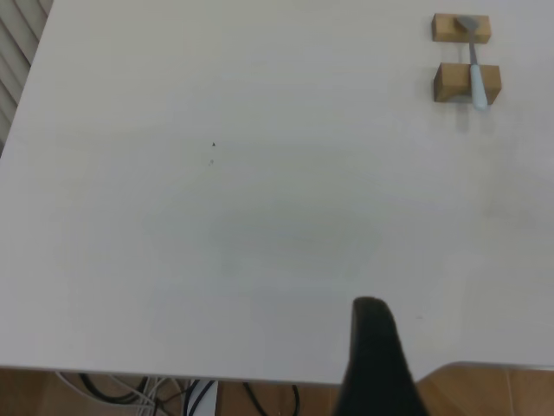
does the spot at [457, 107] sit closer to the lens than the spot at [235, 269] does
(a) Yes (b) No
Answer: b
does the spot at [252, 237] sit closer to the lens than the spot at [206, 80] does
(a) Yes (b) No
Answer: a
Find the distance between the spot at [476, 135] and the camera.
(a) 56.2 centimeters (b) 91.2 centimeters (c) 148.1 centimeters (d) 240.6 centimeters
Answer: a
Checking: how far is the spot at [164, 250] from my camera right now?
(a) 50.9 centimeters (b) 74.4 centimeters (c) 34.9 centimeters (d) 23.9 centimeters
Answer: a
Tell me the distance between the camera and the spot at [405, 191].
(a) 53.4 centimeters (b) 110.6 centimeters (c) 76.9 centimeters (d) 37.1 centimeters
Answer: a
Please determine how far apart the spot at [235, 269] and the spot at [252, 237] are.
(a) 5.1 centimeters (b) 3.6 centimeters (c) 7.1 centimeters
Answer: b
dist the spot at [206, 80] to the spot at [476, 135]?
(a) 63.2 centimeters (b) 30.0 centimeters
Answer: b
